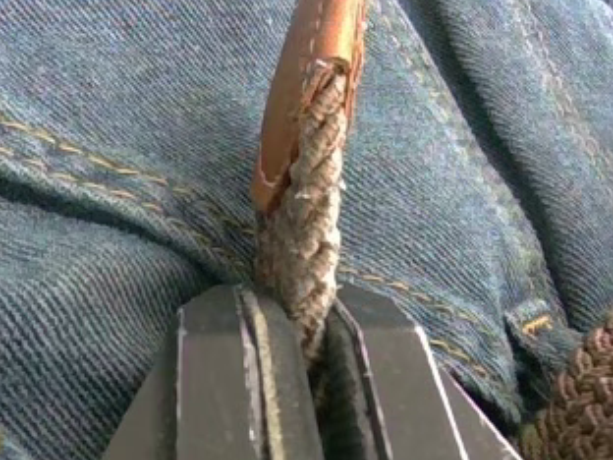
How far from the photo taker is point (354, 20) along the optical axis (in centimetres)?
8.6

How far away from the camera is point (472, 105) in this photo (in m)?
0.15

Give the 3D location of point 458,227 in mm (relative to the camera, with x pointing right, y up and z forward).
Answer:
(24, 0, 128)

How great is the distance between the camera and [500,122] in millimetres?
150

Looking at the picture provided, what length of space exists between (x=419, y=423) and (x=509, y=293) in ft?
0.22

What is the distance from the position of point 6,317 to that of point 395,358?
0.142 feet

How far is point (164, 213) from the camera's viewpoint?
4.14 inches

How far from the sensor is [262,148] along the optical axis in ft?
0.29

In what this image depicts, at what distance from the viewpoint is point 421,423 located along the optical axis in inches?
2.56

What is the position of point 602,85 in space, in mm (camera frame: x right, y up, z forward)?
(64, 31, 179)

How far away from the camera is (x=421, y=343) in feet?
0.24

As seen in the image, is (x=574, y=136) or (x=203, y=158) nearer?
(x=203, y=158)

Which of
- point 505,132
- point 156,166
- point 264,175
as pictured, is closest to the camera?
point 264,175

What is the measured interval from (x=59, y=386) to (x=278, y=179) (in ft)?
0.11

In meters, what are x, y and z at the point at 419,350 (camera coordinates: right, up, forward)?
(0.010, -0.011, 0.073)

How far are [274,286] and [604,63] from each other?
0.430 ft

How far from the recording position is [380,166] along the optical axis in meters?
0.13

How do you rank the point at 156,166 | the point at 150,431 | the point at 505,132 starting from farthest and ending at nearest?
the point at 505,132 → the point at 156,166 → the point at 150,431

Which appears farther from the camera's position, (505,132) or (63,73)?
(505,132)

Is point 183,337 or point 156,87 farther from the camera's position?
point 156,87

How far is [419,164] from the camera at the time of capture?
0.13 m

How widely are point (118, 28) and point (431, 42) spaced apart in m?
0.07

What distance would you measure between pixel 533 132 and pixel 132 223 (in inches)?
3.35
